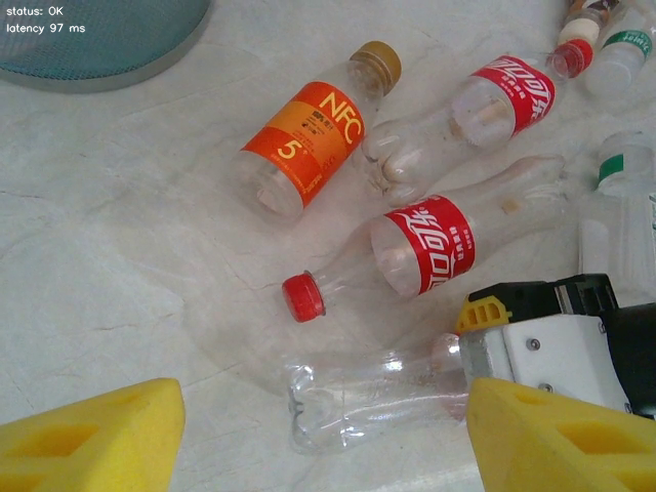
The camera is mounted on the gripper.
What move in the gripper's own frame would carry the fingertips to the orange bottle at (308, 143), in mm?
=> 9 mm to the left / 19 mm up / 190 mm forward.
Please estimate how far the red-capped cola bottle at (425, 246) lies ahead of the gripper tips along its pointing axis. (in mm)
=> 163 mm.
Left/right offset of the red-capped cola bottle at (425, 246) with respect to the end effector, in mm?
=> 66 mm to the right.
